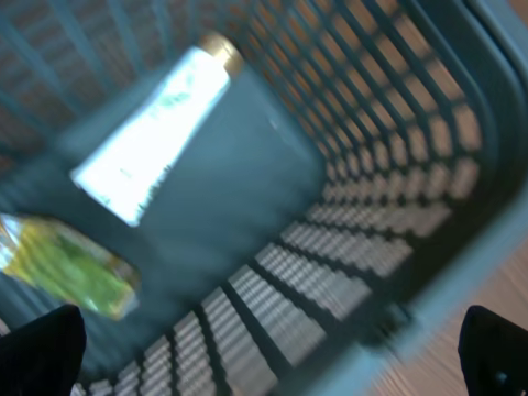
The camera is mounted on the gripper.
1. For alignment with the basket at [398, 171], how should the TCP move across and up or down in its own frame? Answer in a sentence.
The alignment correction needed for the basket at [398, 171] in the tool frame is 0.109 meters to the right and 0.037 meters down.
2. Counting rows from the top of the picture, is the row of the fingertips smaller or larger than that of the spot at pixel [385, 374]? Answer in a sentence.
The row number is smaller for the fingertips.
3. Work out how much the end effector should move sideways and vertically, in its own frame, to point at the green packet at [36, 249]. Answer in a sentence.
Shift 0.203 meters to the left and 0.106 meters down.
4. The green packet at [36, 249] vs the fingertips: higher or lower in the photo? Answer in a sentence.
In the photo, the green packet at [36, 249] appears higher than the fingertips.
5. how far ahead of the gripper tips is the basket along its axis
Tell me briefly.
About 0.205 meters, forward only.
